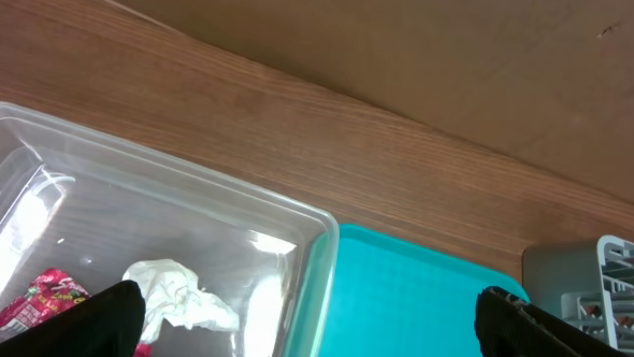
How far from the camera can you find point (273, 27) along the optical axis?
435 mm

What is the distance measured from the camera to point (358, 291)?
1.344 ft

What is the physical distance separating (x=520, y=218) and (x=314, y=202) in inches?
12.67

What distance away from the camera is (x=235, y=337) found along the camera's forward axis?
352 millimetres

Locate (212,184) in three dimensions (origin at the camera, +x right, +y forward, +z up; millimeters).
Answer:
(-96, 320, -5)

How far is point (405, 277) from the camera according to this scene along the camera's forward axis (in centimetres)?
43.3

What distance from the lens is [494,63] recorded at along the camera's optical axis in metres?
0.406

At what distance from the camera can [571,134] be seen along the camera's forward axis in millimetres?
483

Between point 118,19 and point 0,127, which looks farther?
point 118,19

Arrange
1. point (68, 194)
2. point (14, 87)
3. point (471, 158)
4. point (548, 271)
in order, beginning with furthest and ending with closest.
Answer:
1. point (471, 158)
2. point (548, 271)
3. point (14, 87)
4. point (68, 194)

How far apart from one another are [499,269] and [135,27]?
1.943 ft

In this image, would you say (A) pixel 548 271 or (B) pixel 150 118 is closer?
(B) pixel 150 118

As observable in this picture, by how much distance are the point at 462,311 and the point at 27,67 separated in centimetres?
60.4

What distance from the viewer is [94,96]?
1.347 feet

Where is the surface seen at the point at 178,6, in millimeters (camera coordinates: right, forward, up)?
(-177, 441, 220)

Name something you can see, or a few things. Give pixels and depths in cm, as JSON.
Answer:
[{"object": "tissue", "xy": [176, 298], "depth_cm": 31.3}]

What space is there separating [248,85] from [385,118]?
20.4 centimetres

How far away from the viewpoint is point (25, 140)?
12.51 inches
